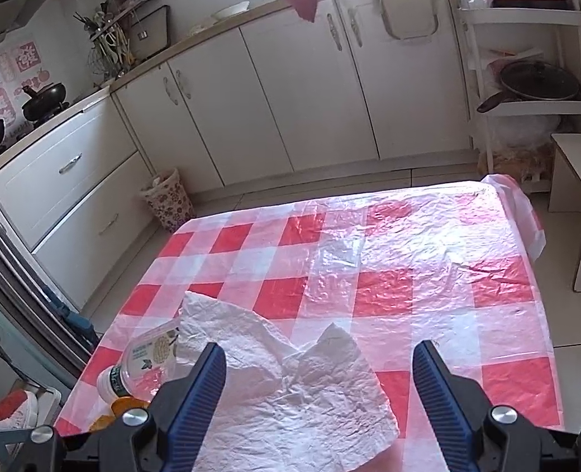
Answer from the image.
So how far away from us is point x=145, y=338 in this picture? Report lengths in m.
0.27 m
Estimate the distance from the camera to point x=206, y=211. Report lengths in m.
1.63 m
Which lies at a shorter distance from the camera: point x=147, y=194 or point x=74, y=118?
point x=74, y=118
How far is point x=433, y=33 from where the picture was taken? Report lengths in m.
0.91 m
Need depth of point x=184, y=445 from the camera. Report lengths in m.
0.07 m
Could you estimate how far point x=100, y=287 is from the camera? Report lengths in m.
1.34 m
How far is point x=74, y=118 located from point x=100, y=287? Report lengths in m.
0.75 m
What is the direct line distance between point x=184, y=445 and point x=145, y=338? Report lengths in m.
0.22 m
